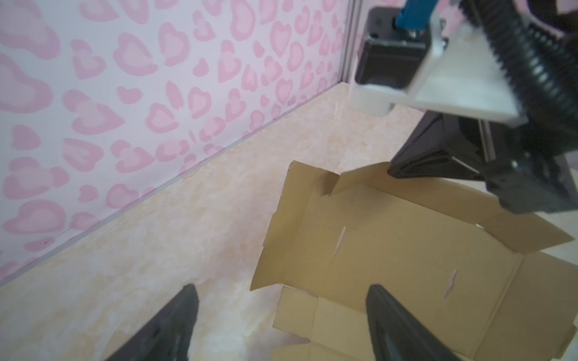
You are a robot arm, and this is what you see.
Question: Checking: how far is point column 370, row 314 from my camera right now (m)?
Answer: 0.091 m

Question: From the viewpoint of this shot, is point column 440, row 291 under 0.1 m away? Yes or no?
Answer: no

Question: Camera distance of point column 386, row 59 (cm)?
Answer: 10.6 cm

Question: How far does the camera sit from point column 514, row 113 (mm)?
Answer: 107 mm

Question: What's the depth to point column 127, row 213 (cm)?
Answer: 43.1 cm

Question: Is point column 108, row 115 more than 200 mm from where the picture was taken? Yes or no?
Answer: yes

